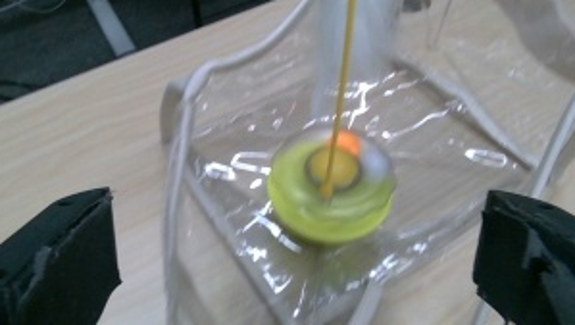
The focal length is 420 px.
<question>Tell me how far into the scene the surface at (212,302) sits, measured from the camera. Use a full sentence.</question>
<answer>The surface at (212,302) sits 28.3 centimeters from the camera.</answer>
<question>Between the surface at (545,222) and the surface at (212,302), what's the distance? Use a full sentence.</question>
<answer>The segment joining the surface at (545,222) and the surface at (212,302) has a length of 24.3 centimeters.</answer>
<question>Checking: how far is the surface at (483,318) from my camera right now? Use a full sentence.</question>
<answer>The distance between the lens and the surface at (483,318) is 28.1 centimeters.</answer>
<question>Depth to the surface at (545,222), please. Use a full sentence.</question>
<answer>The surface at (545,222) has a depth from the camera of 7.9 centimeters.</answer>
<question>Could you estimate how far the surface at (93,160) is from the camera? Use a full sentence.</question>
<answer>Seen from the camera, the surface at (93,160) lies at a depth of 35.9 centimeters.</answer>
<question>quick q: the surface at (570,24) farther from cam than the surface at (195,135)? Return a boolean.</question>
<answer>false</answer>
